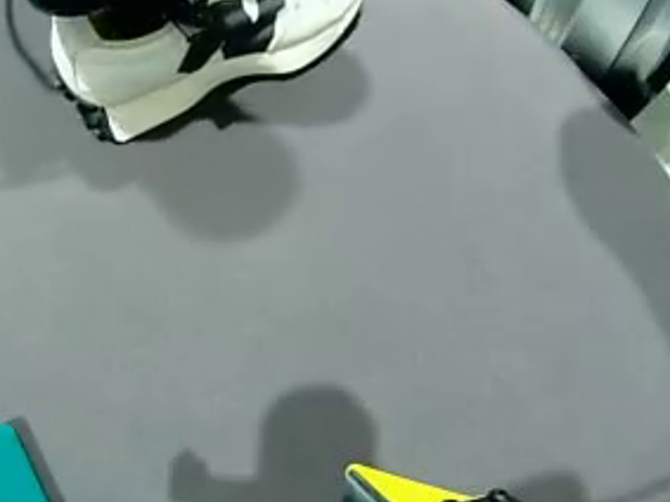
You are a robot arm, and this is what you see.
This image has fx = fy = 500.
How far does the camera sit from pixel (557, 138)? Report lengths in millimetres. About 427 mm
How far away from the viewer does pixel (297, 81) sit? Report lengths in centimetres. About 41.4 cm
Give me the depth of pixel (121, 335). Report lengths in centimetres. About 31.1 cm
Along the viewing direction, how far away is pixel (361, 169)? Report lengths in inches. About 15.1 in
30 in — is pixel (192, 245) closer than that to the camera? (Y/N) Y
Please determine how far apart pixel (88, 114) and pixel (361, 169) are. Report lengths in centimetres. About 22.0 cm
